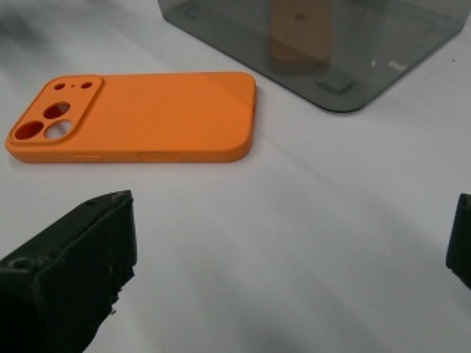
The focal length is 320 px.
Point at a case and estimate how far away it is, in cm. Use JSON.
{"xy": [139, 116], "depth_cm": 19.8}
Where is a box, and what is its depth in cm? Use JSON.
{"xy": [330, 44], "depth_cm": 25.1}
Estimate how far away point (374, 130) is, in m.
0.19
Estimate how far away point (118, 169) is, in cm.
18.8
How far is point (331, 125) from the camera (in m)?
0.20
